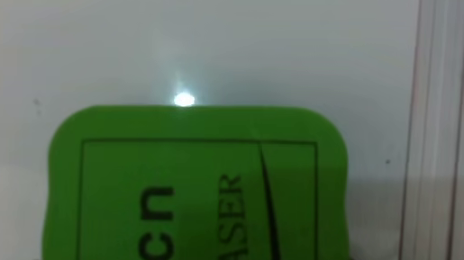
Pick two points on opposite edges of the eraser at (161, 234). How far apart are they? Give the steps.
Physical span ≈ 5.3 cm
Opposite edges: (43, 234), (347, 234)
Apparent span = 347 - 43 = 304 px
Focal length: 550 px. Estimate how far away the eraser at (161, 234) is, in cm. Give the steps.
Distance = focal length × physical span / apparent span = 550 × 5.3 / 304 = 9.6 cm
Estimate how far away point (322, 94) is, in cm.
14.9
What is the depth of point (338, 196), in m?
0.10
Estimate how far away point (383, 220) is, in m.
0.15
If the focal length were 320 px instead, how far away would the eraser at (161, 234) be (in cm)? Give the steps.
Distance = focal length × physical span / apparent span = 320 × 5.3 / 304 = 5.6 cm
